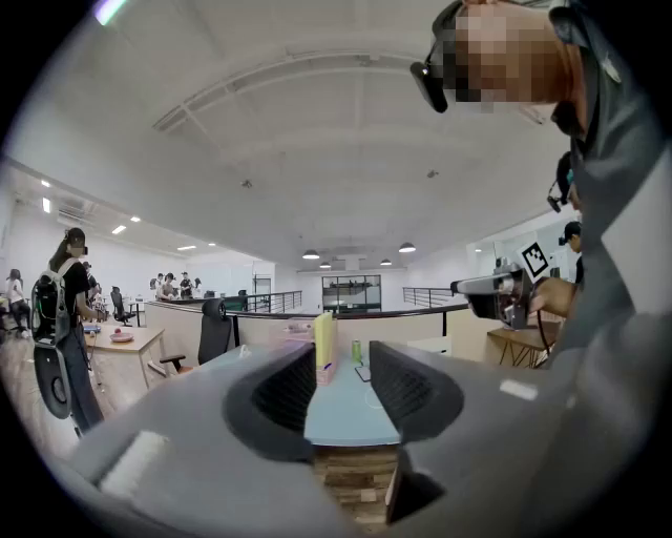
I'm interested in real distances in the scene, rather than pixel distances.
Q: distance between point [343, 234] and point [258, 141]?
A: 3.93 meters.
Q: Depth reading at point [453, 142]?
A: 1.83 meters.
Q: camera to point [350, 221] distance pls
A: 4.65 meters.
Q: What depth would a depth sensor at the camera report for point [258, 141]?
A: 2.04 meters.
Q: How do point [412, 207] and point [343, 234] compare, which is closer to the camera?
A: Point [412, 207].
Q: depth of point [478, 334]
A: 1.06 meters.
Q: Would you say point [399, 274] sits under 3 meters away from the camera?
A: No.
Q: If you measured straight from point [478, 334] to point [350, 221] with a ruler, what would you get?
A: 4.19 meters.
